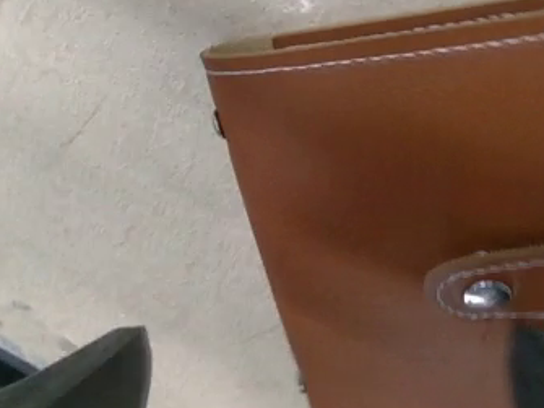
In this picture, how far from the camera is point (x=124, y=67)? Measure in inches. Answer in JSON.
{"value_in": 6.7}

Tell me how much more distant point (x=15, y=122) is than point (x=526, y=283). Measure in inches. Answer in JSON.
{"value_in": 2.1}

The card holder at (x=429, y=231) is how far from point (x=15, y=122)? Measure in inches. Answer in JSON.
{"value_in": 4.4}

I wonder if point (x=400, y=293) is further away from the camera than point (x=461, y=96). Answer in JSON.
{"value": true}

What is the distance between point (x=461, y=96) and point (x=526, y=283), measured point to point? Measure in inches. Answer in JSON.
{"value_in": 1.6}

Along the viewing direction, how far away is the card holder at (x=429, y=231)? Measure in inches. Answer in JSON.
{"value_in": 5.6}

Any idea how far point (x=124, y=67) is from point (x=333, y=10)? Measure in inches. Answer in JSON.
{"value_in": 2.1}

